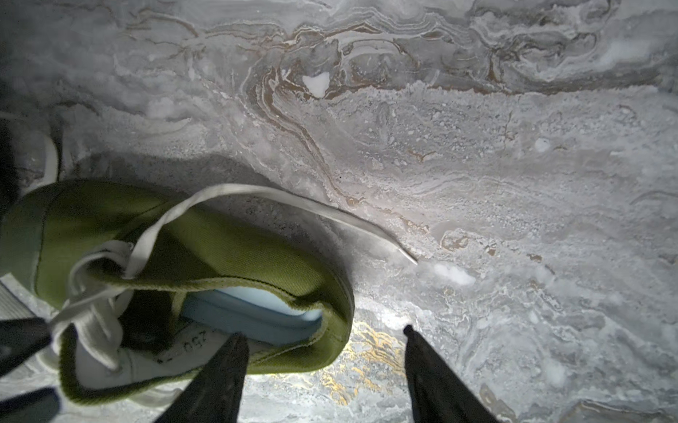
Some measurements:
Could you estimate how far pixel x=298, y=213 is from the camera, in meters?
I'd say 0.200 meters.

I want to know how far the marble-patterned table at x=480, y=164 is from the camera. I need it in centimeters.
Somewhere near 20.0 centimeters.

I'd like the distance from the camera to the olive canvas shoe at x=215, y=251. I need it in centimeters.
Close to 15.4 centimeters.

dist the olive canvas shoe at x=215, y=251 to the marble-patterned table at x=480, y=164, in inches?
8.1 inches

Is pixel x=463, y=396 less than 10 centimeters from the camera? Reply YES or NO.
YES

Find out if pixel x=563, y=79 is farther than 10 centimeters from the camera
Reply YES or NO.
YES

